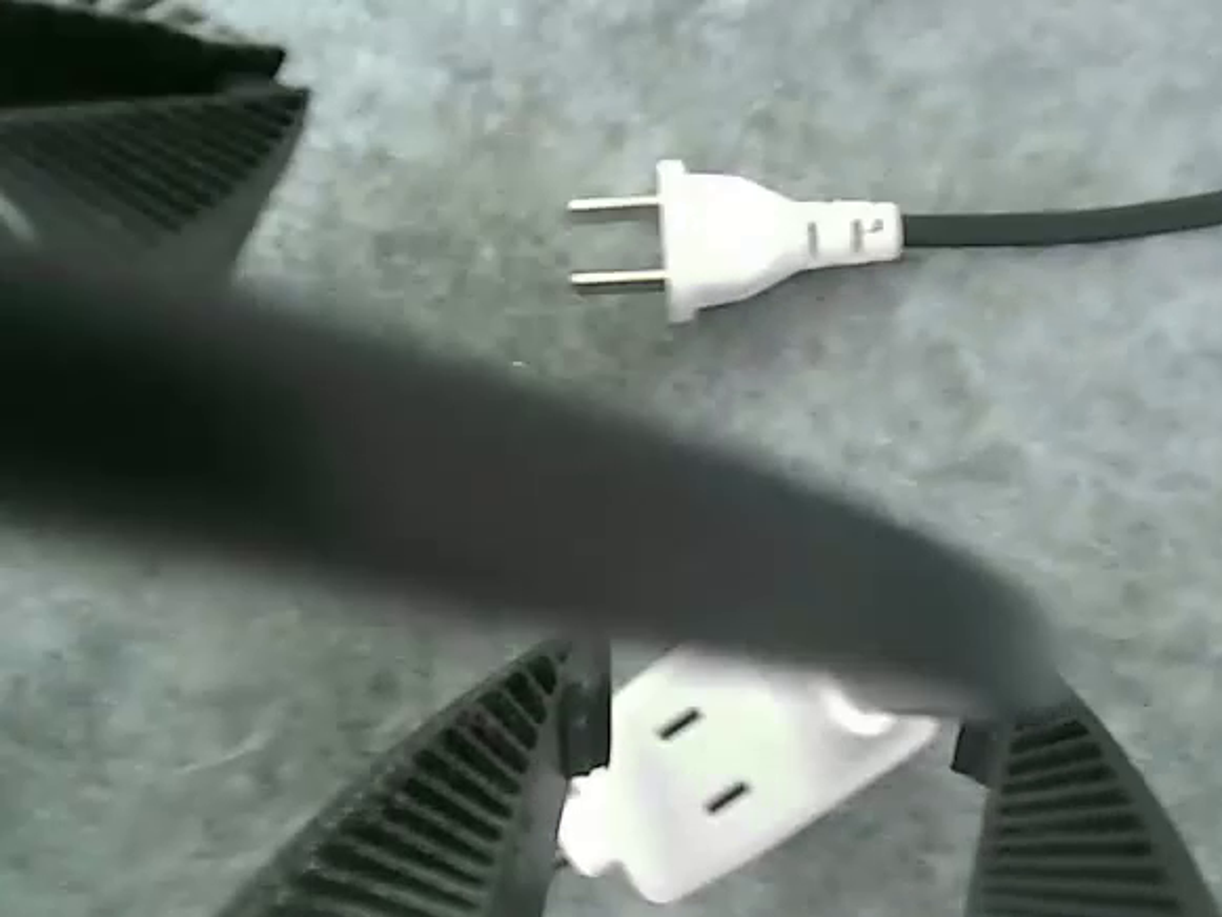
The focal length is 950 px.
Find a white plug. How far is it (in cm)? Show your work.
Location: (730, 236)
Endpoints: (720, 303), (745, 179)
Size in the image = √((745 − 720)² + (303 − 179)²) = 126 px
True size ≈ 2.2 cm
Depth = focal length × true size ÷ size in the image = 950 × 2.2 ÷ 126 = 16.6 cm
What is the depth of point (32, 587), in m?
0.171
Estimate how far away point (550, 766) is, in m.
0.110
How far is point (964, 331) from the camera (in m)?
0.177
